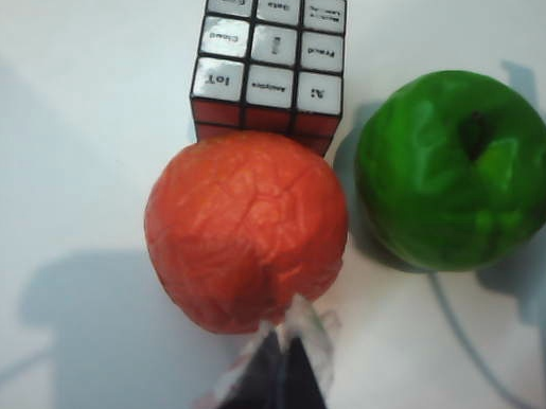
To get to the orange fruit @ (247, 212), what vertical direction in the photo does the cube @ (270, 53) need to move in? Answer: down
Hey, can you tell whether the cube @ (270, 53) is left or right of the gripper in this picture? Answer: left
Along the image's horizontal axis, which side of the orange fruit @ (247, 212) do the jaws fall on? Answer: right
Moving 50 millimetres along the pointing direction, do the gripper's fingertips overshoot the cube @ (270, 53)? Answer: nope
